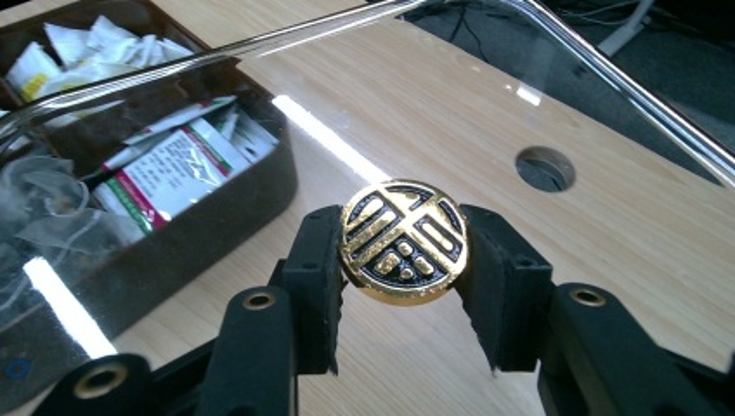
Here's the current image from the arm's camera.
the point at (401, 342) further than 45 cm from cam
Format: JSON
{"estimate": false}

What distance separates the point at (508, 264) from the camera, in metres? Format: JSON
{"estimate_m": 0.074}

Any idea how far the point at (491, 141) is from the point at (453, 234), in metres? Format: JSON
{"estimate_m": 0.260}

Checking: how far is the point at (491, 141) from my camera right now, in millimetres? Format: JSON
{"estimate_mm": 328}

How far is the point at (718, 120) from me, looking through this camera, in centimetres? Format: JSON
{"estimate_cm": 133.3}

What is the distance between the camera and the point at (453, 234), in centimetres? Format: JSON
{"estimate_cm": 9.2}

